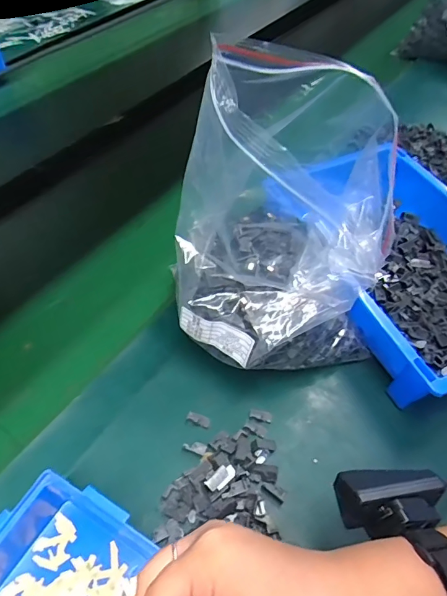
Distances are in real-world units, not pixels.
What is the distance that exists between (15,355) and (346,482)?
1.132ft

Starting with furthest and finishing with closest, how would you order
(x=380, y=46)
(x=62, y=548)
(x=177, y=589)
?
(x=380, y=46) → (x=62, y=548) → (x=177, y=589)

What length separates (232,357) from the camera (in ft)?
1.23

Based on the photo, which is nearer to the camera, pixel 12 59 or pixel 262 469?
pixel 262 469

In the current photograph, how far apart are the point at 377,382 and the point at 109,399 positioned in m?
0.27

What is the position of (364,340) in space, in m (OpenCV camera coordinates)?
(0.151, 0.045, 0.449)

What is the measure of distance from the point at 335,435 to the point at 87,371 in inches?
10.21

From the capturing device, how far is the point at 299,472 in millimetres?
382

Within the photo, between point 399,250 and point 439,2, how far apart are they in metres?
0.70

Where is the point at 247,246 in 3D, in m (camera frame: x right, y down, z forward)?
(0.023, -0.049, 0.399)

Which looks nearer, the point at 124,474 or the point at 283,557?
the point at 283,557

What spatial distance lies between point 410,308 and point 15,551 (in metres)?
0.43

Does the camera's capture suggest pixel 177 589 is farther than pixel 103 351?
No

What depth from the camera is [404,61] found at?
3.262ft

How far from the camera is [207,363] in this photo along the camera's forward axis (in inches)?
17.08

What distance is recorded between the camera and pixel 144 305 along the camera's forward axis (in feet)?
1.61

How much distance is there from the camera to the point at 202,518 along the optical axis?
34.2 cm

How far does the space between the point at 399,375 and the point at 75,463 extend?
32.0cm

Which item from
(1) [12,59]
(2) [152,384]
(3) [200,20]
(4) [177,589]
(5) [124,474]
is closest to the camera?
(4) [177,589]

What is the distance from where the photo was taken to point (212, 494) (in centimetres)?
35.3

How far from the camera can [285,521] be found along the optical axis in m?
0.35

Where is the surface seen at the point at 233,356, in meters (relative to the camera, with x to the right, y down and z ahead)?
(0.009, 0.052, 0.373)

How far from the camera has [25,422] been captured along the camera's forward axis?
0.40 meters
